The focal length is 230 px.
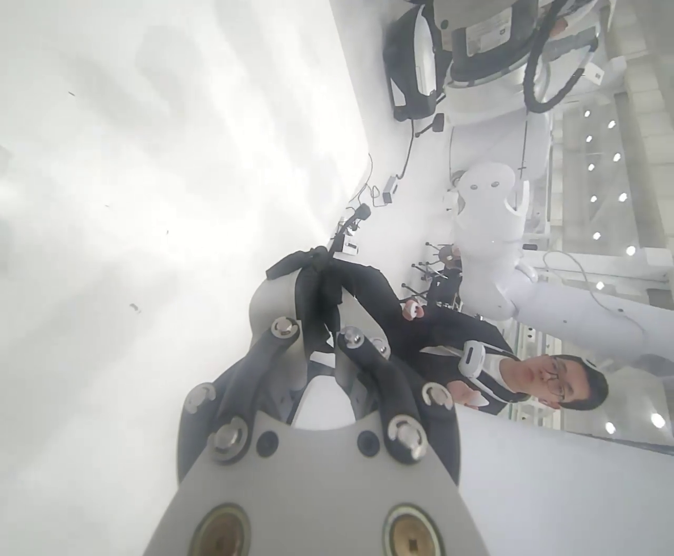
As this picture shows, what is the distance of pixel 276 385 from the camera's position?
8.2cm

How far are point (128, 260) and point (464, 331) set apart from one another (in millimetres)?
1267

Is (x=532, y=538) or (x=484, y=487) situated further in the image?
(x=484, y=487)

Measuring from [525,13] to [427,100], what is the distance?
7.770 feet

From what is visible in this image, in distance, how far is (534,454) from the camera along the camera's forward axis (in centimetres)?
27.3

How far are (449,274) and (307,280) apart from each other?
12.544 ft

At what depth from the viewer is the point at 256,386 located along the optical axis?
0.239 ft

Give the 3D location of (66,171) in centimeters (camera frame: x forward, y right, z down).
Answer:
(17.3, -19.1, -7.8)

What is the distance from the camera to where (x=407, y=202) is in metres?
2.99

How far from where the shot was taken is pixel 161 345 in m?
0.24

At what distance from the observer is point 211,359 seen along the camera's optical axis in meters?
0.29

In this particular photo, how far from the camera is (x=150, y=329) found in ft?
0.76

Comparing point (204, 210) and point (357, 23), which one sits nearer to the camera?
point (204, 210)

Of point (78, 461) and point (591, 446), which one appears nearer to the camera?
point (78, 461)

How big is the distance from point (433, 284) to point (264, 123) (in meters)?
3.67

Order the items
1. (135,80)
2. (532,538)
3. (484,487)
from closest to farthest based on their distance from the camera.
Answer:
1. (135,80)
2. (532,538)
3. (484,487)

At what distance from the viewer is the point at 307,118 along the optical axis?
372 millimetres

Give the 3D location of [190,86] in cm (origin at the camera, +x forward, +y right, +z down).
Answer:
(23.2, -13.2, -18.8)

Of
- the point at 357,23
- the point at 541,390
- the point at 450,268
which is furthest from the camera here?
the point at 450,268

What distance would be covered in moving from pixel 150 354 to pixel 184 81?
270 mm

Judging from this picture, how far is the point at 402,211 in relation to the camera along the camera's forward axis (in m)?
2.90

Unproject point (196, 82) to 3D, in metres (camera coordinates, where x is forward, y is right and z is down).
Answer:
(0.236, -0.128, -0.195)

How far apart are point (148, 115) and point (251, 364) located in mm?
252
